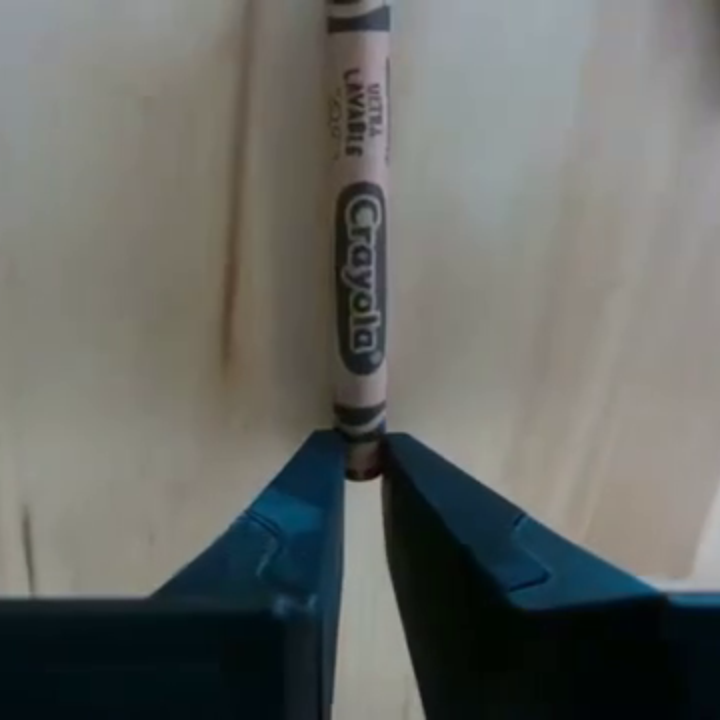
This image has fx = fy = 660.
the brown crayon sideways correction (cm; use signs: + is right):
-0.5
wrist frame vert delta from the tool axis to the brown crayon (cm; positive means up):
4.3
